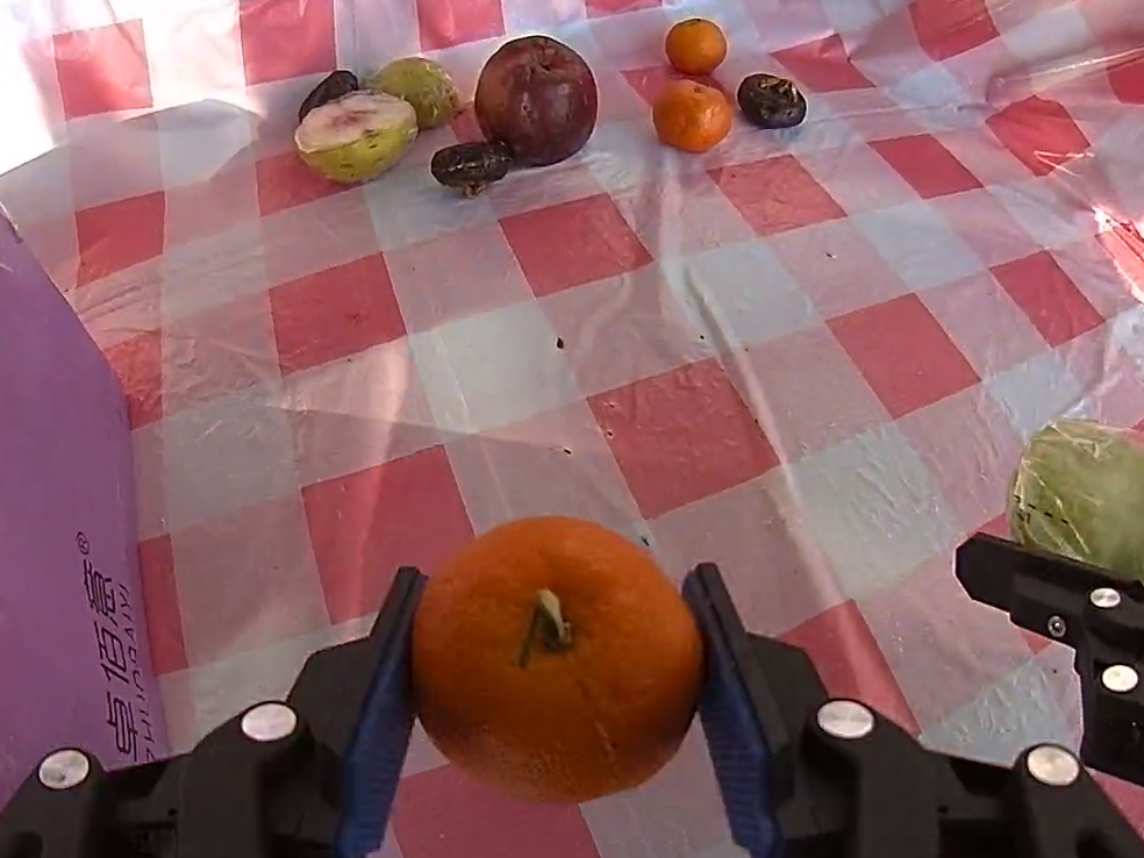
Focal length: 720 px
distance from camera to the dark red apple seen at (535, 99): 32 cm
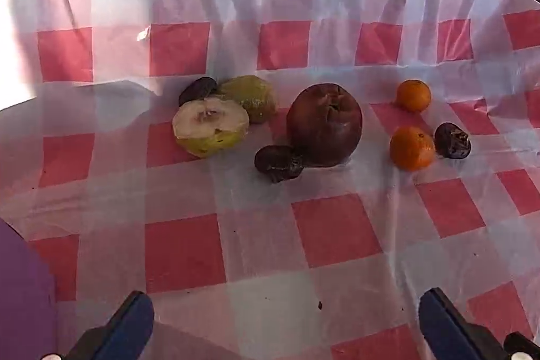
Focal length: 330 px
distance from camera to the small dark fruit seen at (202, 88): 28 cm
